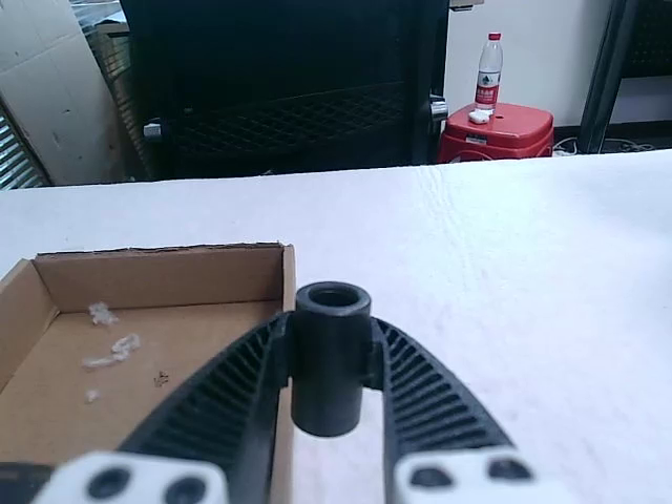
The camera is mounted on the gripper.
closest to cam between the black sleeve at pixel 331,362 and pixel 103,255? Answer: the black sleeve at pixel 331,362
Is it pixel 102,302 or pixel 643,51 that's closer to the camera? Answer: pixel 102,302
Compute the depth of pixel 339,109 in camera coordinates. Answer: 82.3 centimeters
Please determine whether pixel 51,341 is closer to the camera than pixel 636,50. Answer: yes
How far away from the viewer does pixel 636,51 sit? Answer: 181.8 centimeters
